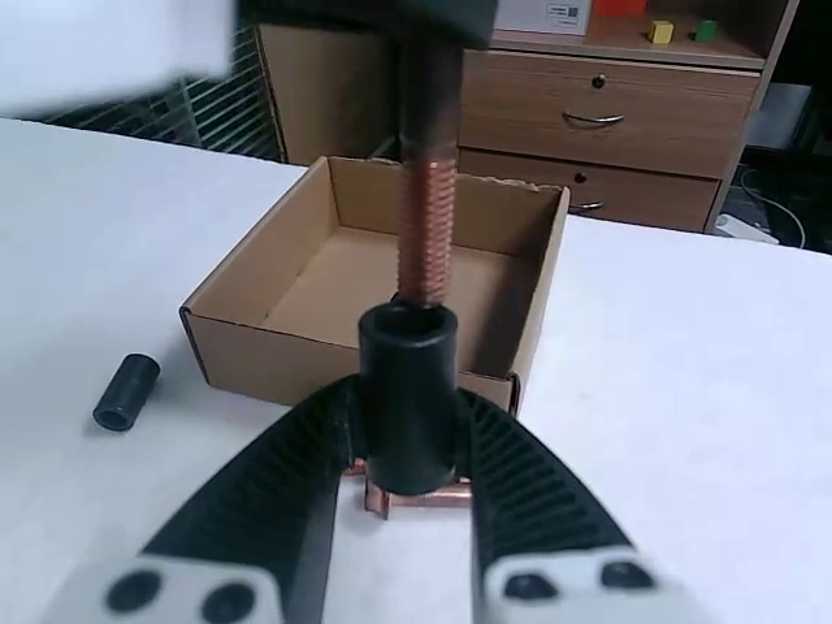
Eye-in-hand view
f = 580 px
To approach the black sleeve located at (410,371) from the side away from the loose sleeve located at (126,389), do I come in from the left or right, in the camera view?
right
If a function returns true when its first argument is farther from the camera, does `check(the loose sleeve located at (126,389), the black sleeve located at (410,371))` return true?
yes
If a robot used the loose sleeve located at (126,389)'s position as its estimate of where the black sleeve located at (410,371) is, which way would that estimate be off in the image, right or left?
left
